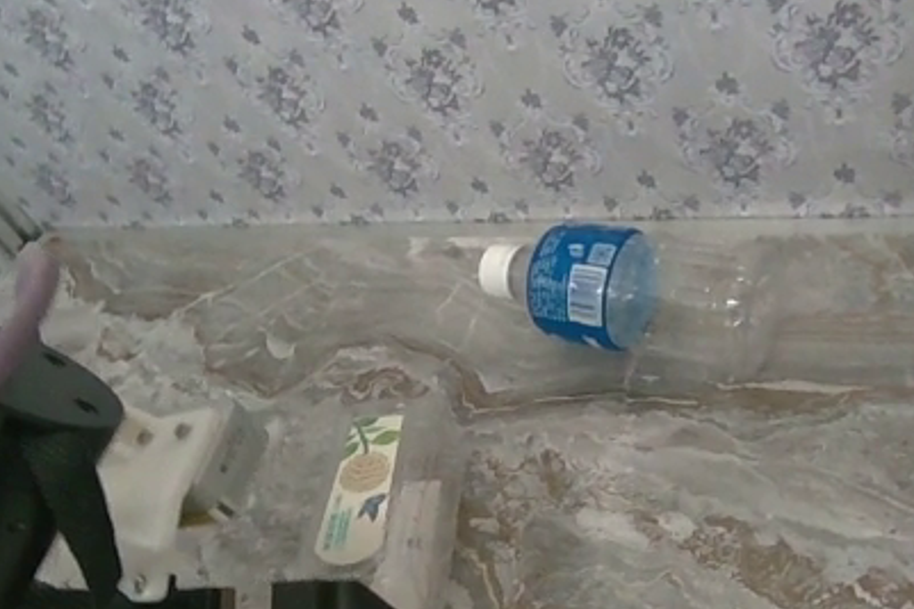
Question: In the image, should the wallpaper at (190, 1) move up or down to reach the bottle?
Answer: down

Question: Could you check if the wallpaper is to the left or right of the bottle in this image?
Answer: left

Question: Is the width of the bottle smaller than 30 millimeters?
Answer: nope

